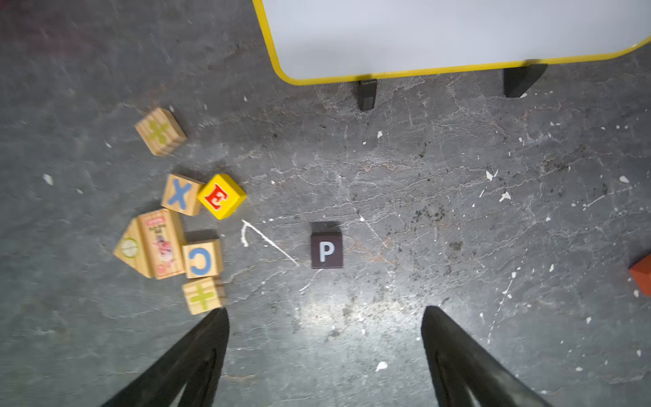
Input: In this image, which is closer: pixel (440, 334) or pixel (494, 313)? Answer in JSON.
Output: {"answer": "pixel (440, 334)"}
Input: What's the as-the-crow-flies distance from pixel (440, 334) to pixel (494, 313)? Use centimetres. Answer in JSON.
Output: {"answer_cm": 20.1}
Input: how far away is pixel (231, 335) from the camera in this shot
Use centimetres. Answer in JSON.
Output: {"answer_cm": 23.3}
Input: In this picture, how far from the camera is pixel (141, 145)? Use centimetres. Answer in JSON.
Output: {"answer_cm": 22.4}
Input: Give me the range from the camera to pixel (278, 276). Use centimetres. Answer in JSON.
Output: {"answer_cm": 22.9}
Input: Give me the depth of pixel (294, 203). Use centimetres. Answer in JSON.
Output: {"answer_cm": 22.4}
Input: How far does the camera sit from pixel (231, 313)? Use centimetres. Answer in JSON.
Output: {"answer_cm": 23.2}
